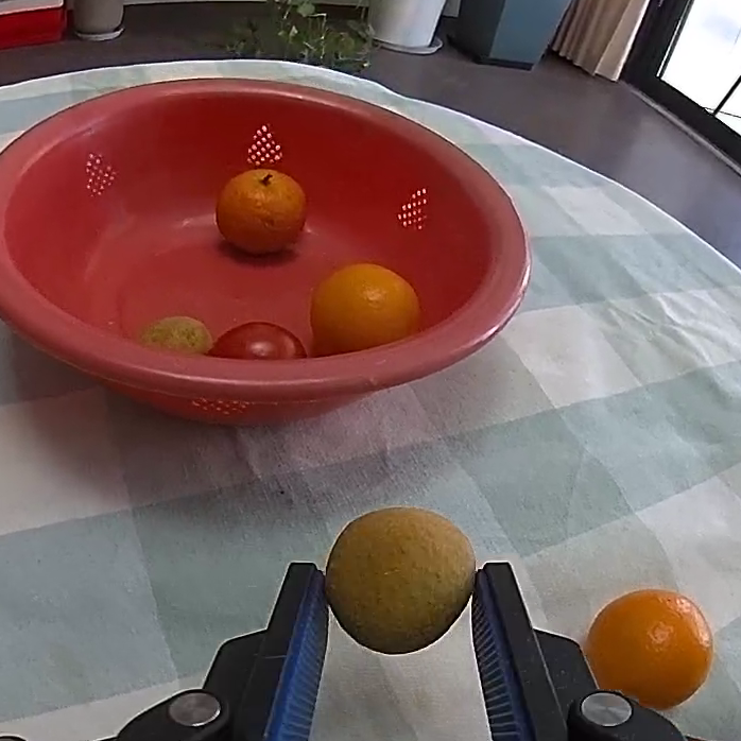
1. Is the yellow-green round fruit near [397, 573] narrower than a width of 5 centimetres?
Yes
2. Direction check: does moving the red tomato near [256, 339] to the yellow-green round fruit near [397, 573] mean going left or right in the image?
Right
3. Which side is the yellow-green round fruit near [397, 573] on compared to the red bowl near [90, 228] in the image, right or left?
Right
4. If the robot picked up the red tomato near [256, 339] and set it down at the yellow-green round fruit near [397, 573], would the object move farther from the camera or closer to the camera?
Closer
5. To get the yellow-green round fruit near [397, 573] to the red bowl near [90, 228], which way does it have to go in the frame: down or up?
Up
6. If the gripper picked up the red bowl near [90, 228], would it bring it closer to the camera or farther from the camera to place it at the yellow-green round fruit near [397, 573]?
Closer
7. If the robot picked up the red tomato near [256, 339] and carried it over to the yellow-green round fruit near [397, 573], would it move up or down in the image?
Down
